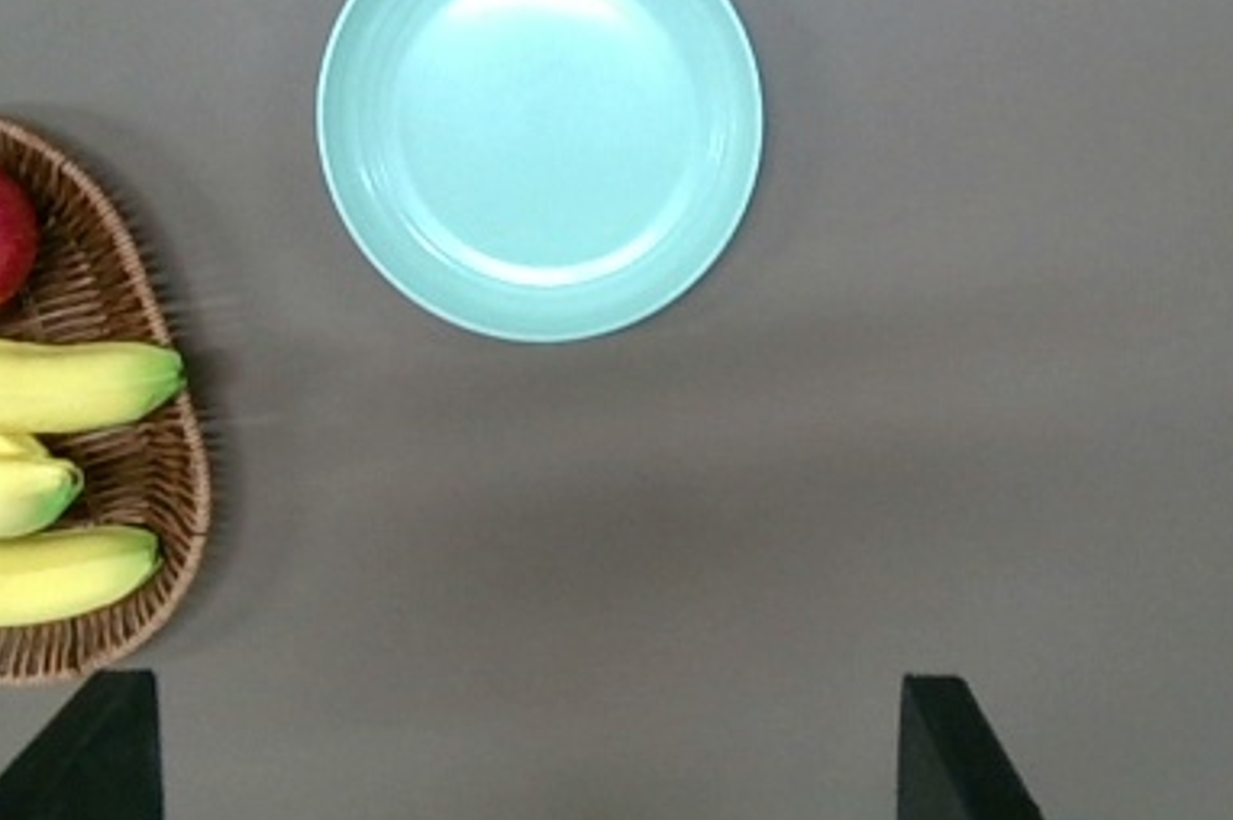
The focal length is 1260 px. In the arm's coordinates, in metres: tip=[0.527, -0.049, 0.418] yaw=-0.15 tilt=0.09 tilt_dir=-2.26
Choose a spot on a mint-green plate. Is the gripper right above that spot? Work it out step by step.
Mint-green plate: at (534, 92)
Spot straight below the gripper: (634, 211)
Gap right in the picture ≈ -0.045 m
Gap up in the picture ≈ 0.056 m
Picture right, in the arm's axes = (cos(yaw), sin(yaw)) = (cos(-0.15), sin(-0.15)) = (0.989, -0.149)
Picture up, in the arm's axes = (-sin(yaw), cos(yaw)) = (0.149, 0.989)
Move = gap right * picture right + gap up * picture up = -0.045 * (0.989, -0.149) + 0.056 * (0.149, 0.989) = (-0.036, 0.062) m
New position = tip + move = (0.527, -0.049) + (-0.036, 0.062) = (0.491, 0.013) m
Length of the move = sqrt((-0.036)^2 + 0.062^2) = 0.072 m
Lined up (within 0.02 m)? 0.072 >= 0.02, so no
